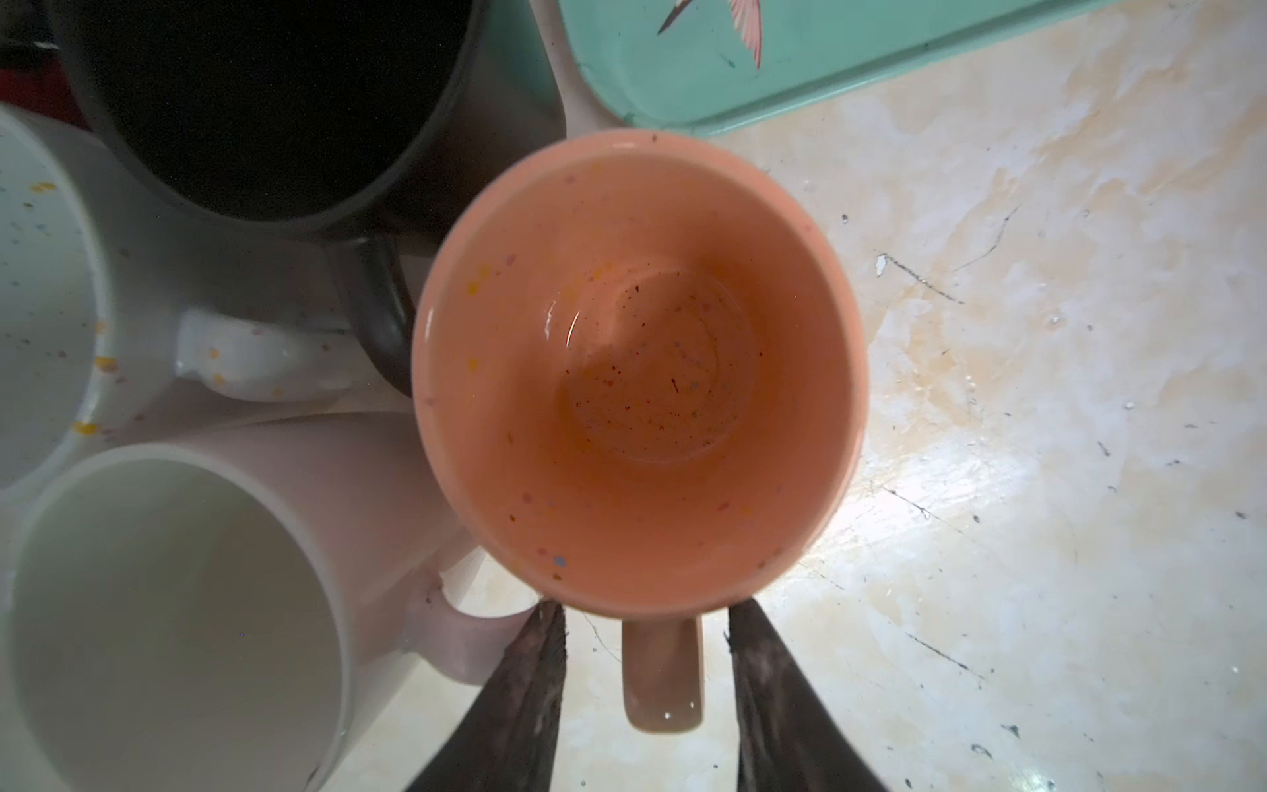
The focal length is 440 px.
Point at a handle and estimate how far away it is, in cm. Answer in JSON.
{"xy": [662, 647], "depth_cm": 9.6}
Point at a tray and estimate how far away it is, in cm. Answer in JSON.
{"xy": [666, 61], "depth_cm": 16.6}
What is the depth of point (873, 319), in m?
0.17
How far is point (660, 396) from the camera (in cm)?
15.6
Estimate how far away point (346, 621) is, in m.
0.09
